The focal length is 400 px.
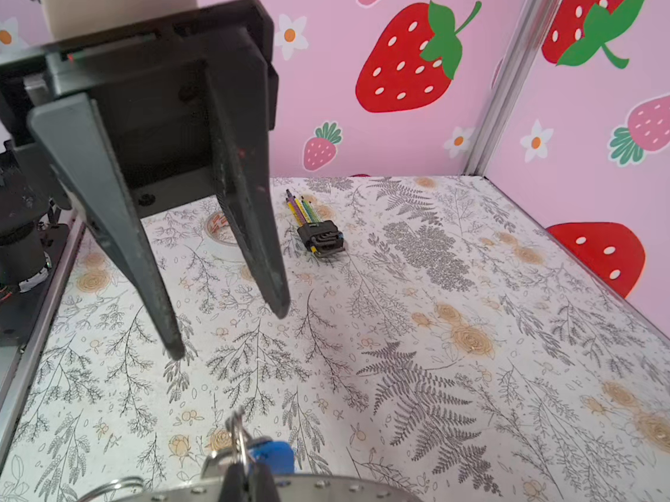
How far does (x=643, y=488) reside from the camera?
1.300 ft

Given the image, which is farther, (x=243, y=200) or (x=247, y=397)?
(x=247, y=397)

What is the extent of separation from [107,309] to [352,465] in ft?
0.985

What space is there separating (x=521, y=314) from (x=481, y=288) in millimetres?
52

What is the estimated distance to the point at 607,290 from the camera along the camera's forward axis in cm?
62.7

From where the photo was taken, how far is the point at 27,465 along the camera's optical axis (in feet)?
0.890

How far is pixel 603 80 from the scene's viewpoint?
67.0 centimetres

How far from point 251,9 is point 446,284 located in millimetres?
471

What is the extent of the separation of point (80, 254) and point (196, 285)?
0.542ft

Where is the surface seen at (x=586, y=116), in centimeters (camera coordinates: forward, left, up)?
(69.3, -36.2, 18.7)

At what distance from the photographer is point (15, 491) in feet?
0.839

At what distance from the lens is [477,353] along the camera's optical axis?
18.80 inches

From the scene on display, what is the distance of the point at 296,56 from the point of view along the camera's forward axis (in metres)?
0.678

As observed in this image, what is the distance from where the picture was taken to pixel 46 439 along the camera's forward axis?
28.9 centimetres

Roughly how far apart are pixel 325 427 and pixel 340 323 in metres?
0.129

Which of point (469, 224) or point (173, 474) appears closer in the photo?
point (173, 474)

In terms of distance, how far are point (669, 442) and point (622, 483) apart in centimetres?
8.2

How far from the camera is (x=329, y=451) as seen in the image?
348 mm

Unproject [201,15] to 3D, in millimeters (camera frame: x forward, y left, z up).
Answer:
(135, 47, 78)

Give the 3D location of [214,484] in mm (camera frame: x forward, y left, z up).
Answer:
(97, 32, -57)

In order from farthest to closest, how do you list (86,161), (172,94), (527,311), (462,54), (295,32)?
(462,54), (295,32), (527,311), (172,94), (86,161)

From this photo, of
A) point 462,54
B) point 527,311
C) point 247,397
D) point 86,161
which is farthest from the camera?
point 462,54

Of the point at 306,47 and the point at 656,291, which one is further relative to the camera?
the point at 306,47
